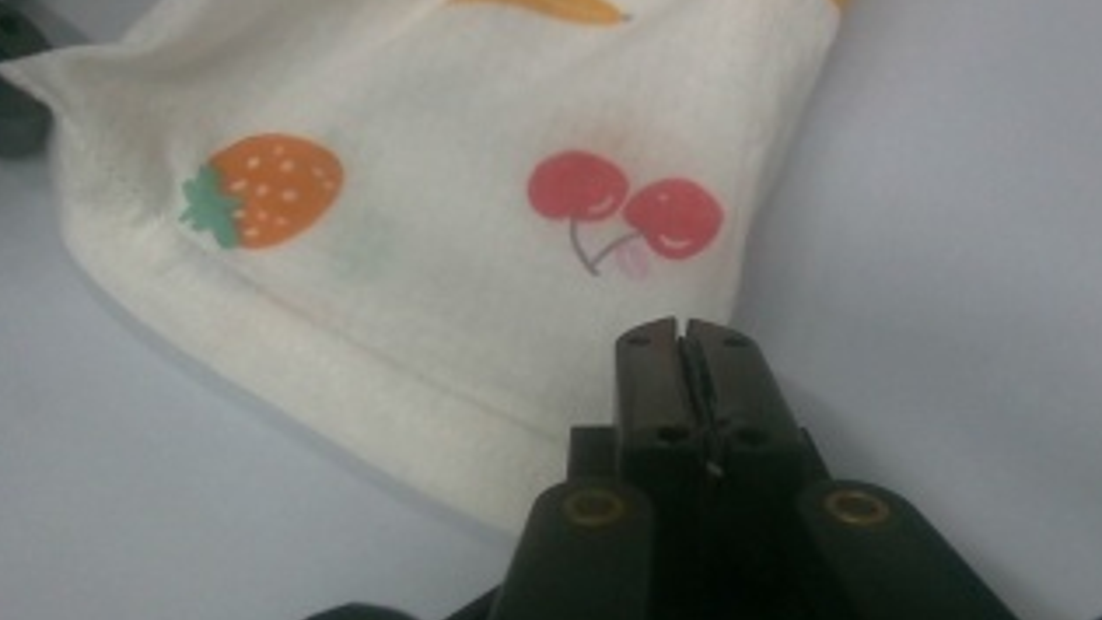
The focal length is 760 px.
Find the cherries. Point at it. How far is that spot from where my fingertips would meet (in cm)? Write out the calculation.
Where the fingertips would meet: at (664, 390), depth ≈ 11.2 cm
Cherries: at (627, 211), depth ≈ 11.3 cm
Forward = object depth − fingertip depth = 11.3 − 11.2 = 0.1 cm
Right of the fingertips ≈ -0.5 cm
Down from the fingertips ≈ -2.6 cm
Distance = √(forward² + right² + down²) = √(0.1² + (-0.5)² + (-2.6)²) = 2.6 cm
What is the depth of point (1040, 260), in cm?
12.4
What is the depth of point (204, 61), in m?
0.131
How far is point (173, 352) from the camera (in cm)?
11.9
